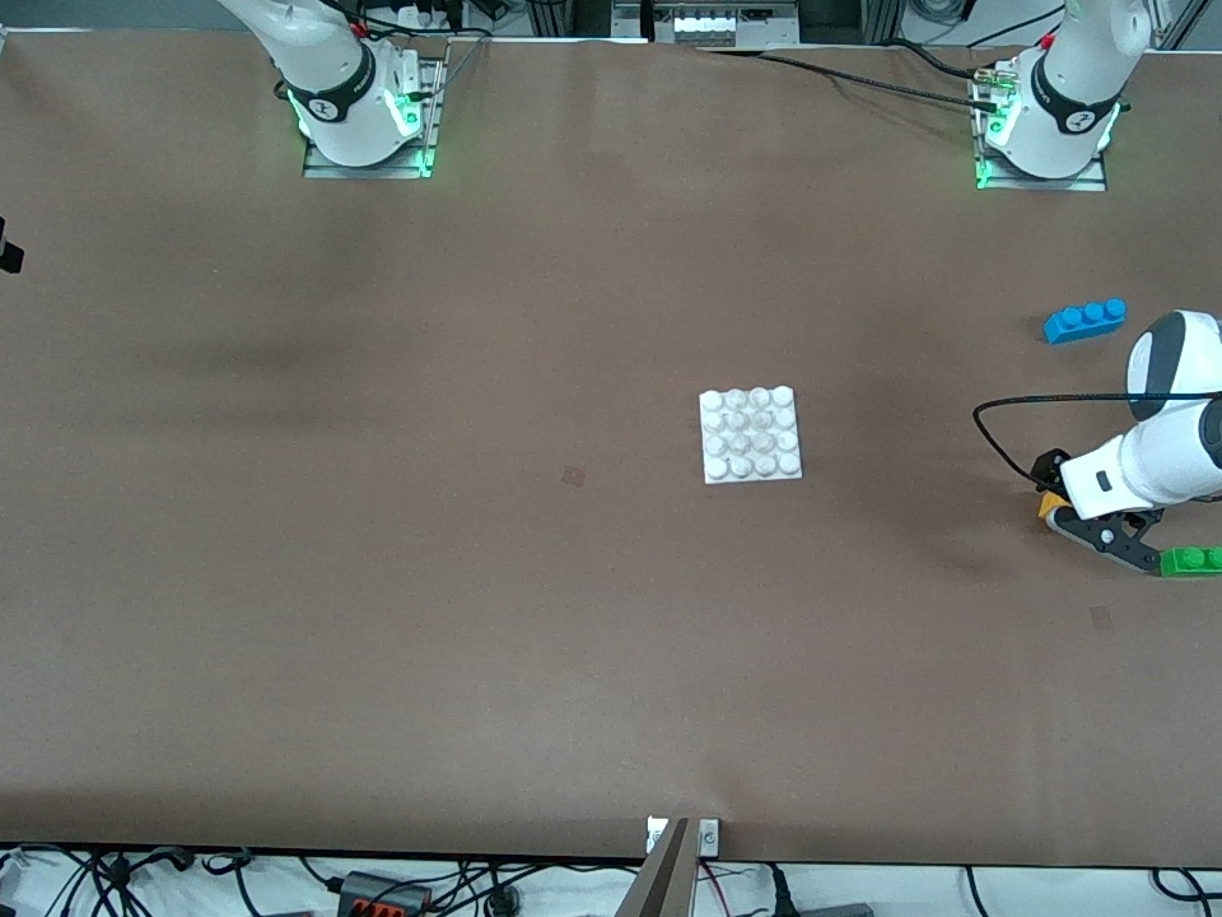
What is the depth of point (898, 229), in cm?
123.3
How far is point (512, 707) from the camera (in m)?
1.01
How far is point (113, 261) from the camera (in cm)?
121.9
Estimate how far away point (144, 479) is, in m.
1.11
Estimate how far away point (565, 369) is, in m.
1.16
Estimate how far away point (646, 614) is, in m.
1.05
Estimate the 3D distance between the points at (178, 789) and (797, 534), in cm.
80.6
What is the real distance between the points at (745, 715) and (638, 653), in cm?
15.1
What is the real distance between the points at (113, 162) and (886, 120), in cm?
118.9
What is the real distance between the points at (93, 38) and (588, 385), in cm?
102.6
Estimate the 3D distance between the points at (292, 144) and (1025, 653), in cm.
128.8
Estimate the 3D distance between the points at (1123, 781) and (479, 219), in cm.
114.0
